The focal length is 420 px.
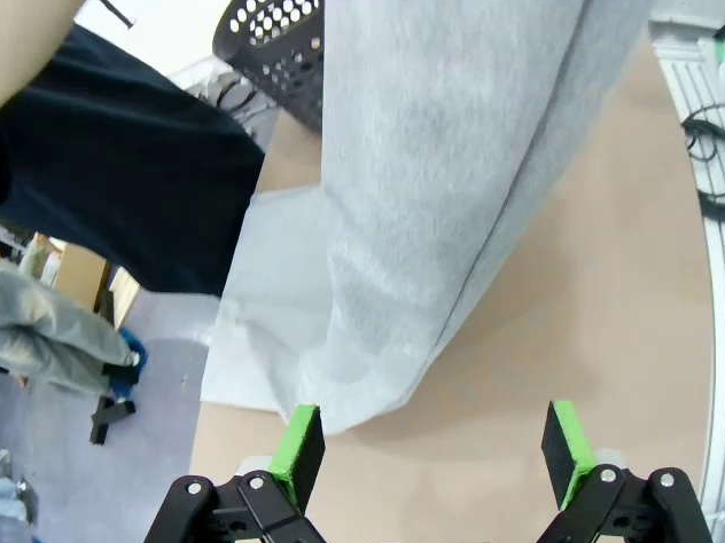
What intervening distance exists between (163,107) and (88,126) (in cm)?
12.0

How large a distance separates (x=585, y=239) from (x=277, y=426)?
0.40 meters

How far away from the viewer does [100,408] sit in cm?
176.4

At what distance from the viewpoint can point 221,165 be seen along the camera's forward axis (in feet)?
1.87

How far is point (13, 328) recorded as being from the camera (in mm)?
1285

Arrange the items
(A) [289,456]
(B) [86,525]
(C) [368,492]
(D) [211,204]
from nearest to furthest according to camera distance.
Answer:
(A) [289,456] → (C) [368,492] → (D) [211,204] → (B) [86,525]

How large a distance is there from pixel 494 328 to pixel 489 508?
177mm

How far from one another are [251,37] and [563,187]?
46.4 centimetres

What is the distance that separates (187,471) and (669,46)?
2.04 metres

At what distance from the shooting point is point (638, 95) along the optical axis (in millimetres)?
401

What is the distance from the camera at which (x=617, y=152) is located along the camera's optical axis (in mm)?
394

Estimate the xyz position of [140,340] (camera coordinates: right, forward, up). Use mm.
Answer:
(-1112, 1856, -344)

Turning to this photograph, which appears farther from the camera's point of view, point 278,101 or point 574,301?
point 278,101

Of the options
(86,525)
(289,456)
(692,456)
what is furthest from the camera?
(86,525)

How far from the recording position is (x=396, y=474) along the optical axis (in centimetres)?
38.0

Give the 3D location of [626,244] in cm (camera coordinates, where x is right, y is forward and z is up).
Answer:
(26.8, 36.1, 2.8)

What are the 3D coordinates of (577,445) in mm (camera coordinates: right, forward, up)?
(58, 94, -46)

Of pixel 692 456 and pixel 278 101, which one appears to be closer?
pixel 692 456

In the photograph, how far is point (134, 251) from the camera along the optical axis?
19.78 inches

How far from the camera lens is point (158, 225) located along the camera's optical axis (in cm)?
51.1

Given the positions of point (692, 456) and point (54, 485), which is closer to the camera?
point (692, 456)

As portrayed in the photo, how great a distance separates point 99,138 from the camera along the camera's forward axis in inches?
16.11

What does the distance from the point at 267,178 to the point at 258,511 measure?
1.846 feet
